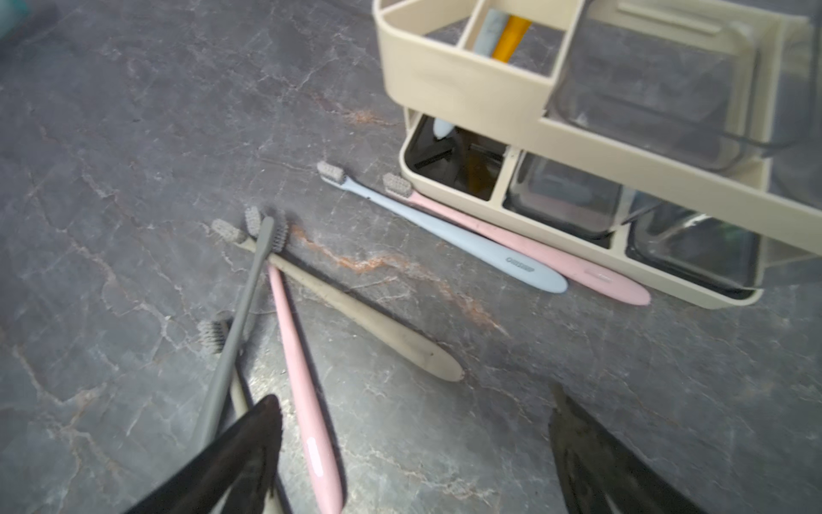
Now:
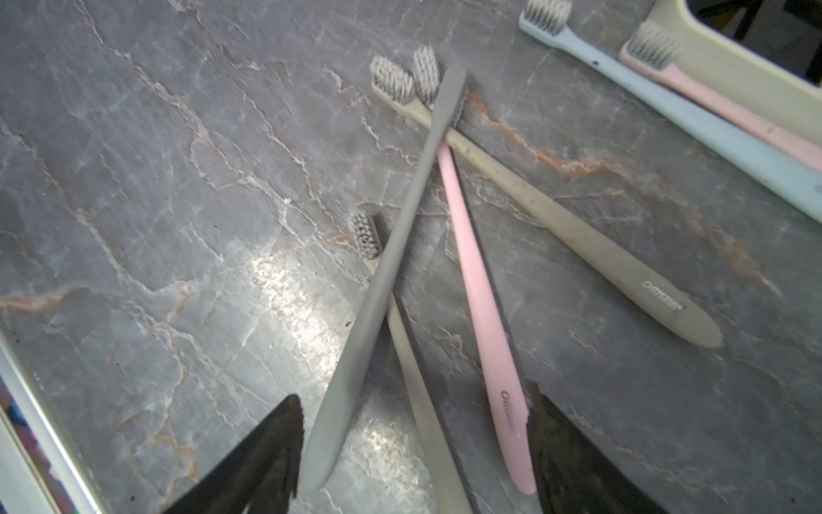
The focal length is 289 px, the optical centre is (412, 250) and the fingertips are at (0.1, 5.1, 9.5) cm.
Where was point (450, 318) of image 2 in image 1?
[280, 388]
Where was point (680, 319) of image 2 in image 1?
[429, 364]
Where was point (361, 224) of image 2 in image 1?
[207, 329]
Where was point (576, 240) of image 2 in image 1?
[358, 318]
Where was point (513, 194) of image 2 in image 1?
[315, 292]
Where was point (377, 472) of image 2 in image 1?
out of view
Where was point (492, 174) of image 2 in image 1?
[299, 280]
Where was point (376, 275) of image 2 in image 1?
[219, 364]
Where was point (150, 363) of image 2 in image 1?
[53, 462]
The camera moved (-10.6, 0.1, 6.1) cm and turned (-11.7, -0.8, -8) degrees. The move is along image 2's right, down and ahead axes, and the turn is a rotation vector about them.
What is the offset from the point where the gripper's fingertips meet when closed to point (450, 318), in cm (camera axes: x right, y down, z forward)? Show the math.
In image 1: (280, 388)
Lens distortion: small
Corrected for the turn = (280, 388) rotated by (11.7, 0.8, 8) degrees = (281, 303)
Shift in x = 281 - 450 = -169 px
Pixels from centre = 281 - 412 = -131 px
Depth = (focal length × move right - pixels from centre × move ahead) / shift = (289 × (-10.6) - (-131) × 6.1) / (-169) = (-3063.4 - (-799.1)) / (-169) = -2264.3 / (-169) = 13.4 cm
Right of the camera ≈ 1.7 cm
Down from the camera ≈ 3.0 cm
From the fingertips = (right, down, depth) - fingertips = (1.7, 3.0, 13.4) - (0.1, 5.1, 9.5) = (1.6, -2.1, 3.9) cm
Is that point where the fingertips would close? no
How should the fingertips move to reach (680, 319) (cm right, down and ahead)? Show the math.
In image 1: (429, 364)
Lens distortion: small
Corrected for the turn = (429, 364) rotated by (11.7, 0.8, 8) degrees = (421, 302)
Shift in x = 421 - 680 = -259 px
Pixels from centre = 421 - 412 = 9 px
Depth = (focal length × move right - pixels from centre × move ahead) / shift = (289 × (-10.6) - 9 × 6.1) / (-259) = (-3063.4 - 54.9) / (-259) = -3118.3 / (-259) = 12.0 cm
Right of the camera ≈ 11.2 cm
Down from the camera ≈ 2.7 cm
From the fingertips = (right, down, depth) - fingertips = (11.2, 2.7, 12.0) - (0.1, 5.1, 9.5) = (11.1, -2.4, 2.5) cm
Is that point where the fingertips would close? no
